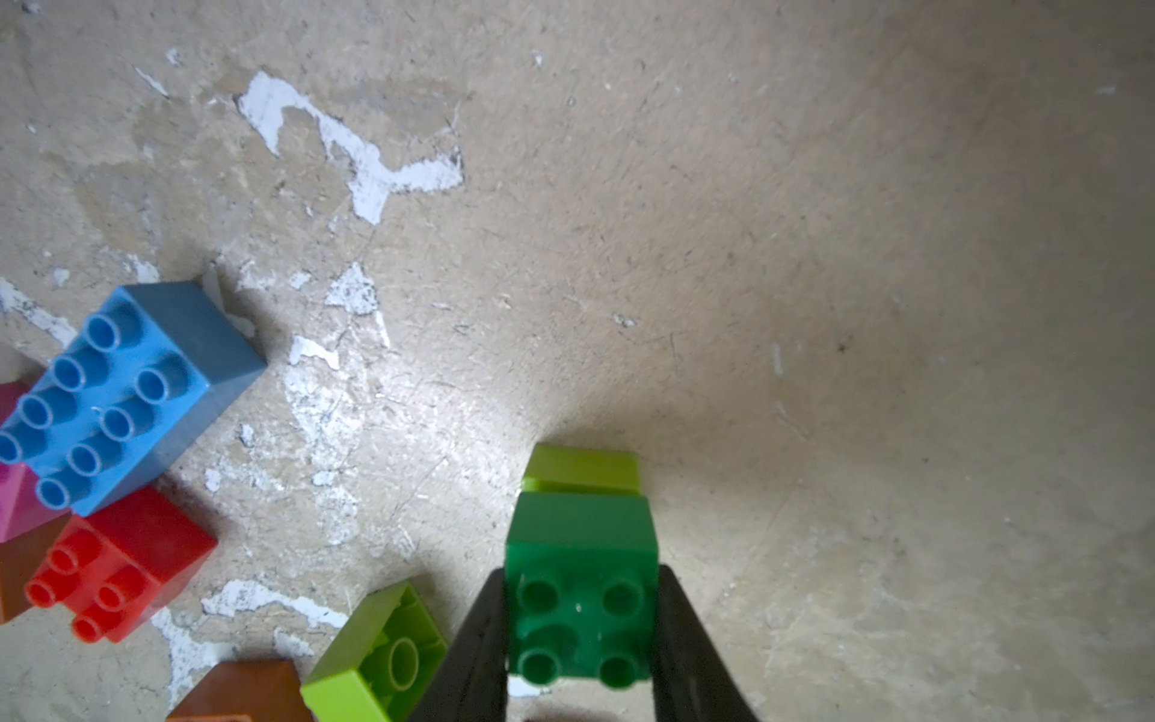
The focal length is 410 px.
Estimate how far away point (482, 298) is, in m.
0.116
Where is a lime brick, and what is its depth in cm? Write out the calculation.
Location: (559, 470)
Edge pixels: (527, 467), (637, 471)
Apparent size = √((637 − 527)² + (471 − 467)²) = 110 px
Physical size ≈ 3.1 cm
Depth = focal length × physical size ÷ apparent size = 410 × 3.1 ÷ 110 = 11.6 cm
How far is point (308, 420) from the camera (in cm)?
12.8
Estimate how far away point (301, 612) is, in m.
0.146
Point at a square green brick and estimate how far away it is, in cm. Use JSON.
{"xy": [583, 539], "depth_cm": 8.4}
